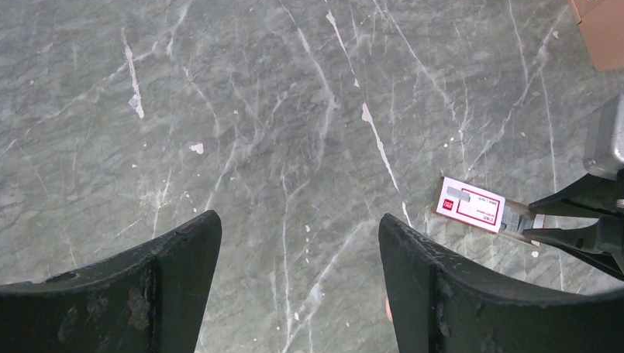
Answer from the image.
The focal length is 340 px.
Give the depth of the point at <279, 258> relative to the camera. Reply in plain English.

From where the picture was taken, the point at <279, 258> is about 32.2 cm away.

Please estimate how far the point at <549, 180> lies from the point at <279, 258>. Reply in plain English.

Between the point at <549, 180> and the point at <279, 258>, the distance is 30.4 cm.

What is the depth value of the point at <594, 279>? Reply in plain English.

The z-distance from the camera to the point at <594, 279> is 34.5 cm.

